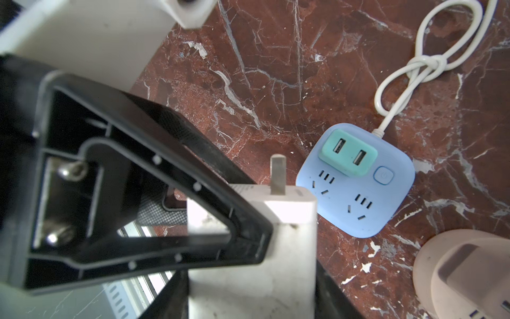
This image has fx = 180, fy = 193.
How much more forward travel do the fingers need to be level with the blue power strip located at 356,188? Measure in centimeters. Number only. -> 9.6
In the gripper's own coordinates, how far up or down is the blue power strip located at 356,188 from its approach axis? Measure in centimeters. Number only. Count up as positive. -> -2.3
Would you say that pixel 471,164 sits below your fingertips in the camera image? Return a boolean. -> false
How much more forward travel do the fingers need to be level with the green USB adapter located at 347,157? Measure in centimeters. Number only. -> 7.6
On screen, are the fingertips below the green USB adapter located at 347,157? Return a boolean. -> true
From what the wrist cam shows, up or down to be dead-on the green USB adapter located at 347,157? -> up
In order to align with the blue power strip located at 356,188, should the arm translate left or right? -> right
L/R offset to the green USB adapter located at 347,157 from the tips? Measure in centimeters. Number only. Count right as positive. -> +8.7
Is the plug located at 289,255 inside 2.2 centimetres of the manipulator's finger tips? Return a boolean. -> false
